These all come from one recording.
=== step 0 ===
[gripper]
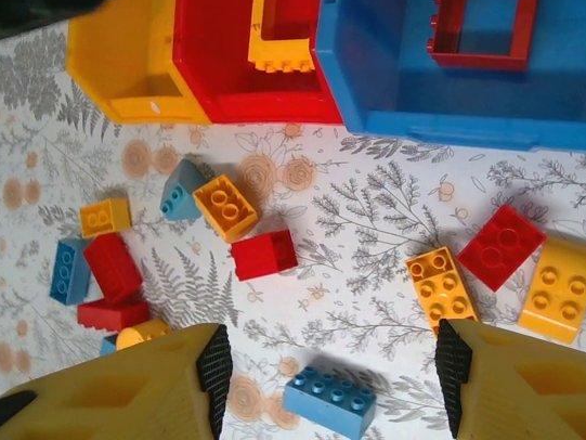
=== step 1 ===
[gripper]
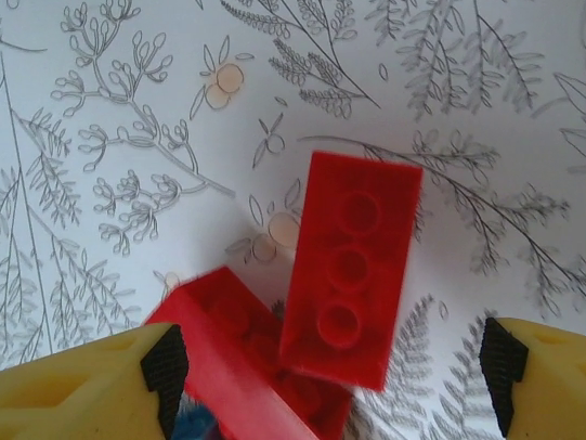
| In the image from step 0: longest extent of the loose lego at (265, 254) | 4.9 cm. |
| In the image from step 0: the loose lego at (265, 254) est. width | 3.2 cm. |
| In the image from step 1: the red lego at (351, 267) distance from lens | 11.9 cm. |
